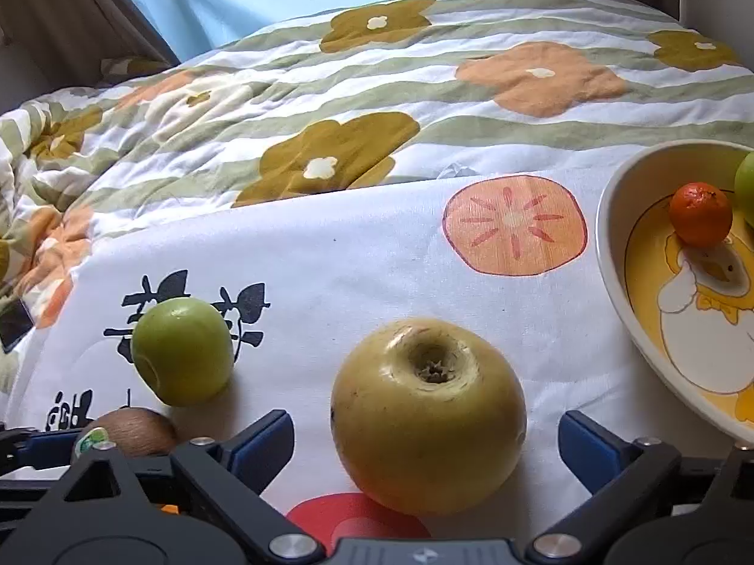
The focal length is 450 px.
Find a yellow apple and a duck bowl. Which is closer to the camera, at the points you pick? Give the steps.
Yellow apple: at (427, 414), depth ≈ 10.9 cm
Duck bowl: at (614, 252), depth ≈ 19.2 cm
Compare the depths: 10.9 < 19.2
Closer to the camera: yellow apple
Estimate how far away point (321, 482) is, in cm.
17.7
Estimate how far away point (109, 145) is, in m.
0.774
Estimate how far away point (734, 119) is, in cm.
53.8
